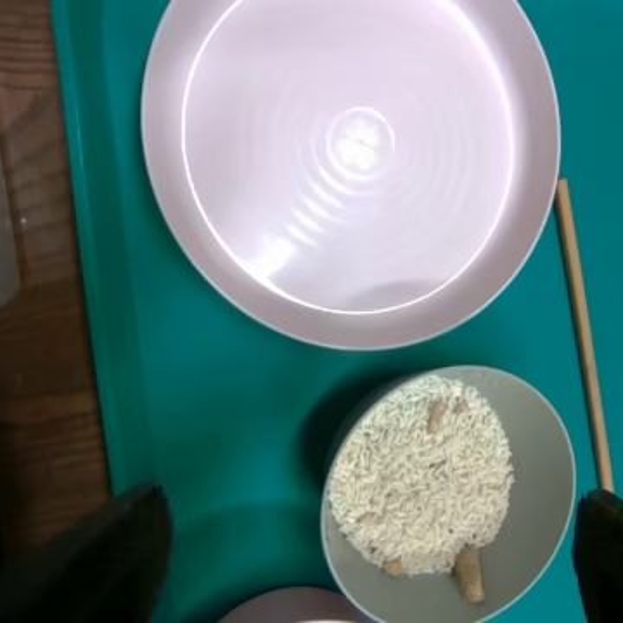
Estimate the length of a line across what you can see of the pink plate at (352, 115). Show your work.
Physical size: about 18.4 cm
Opposite edges: (149, 174), (556, 174)
Apparent size = 556 - 149 = 407 px
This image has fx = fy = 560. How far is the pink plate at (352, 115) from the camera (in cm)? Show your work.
Distance = focal length * physical size / apparent size = 560 * 18.4 / 407 = 25.3 cm
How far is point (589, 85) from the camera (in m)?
0.292
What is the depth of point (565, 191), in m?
0.290
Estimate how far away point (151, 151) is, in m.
0.219
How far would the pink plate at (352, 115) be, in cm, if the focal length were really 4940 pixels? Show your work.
Distance = focal length * physical size / apparent size = 4940 * 18.4 / 407 = 223.3 cm
